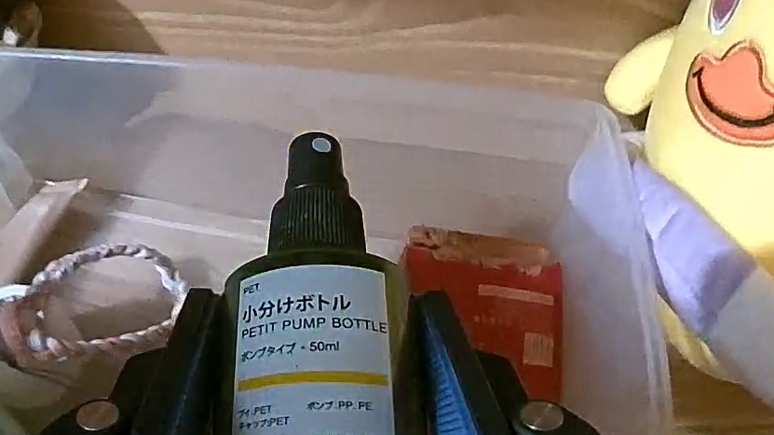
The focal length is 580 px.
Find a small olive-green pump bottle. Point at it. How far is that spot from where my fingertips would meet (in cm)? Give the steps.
Where the fingertips would meet: at (317, 325), depth ≈ 12.9 cm
Small olive-green pump bottle: at (320, 411), depth ≈ 8.7 cm
Ahead = object depth - fingertip depth = 8.7 - 12.9 = -4.2 cm
Right of the fingertips ≈ 0.0 cm
Down from the fingertips ≈ 0.3 cm
Distance = √(ahead² + right² + down²) = √((-4.2)² + 0.0² + 0.3²) = 4.2 cm
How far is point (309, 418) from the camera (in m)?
0.086
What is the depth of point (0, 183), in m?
0.237
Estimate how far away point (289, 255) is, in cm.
10.7
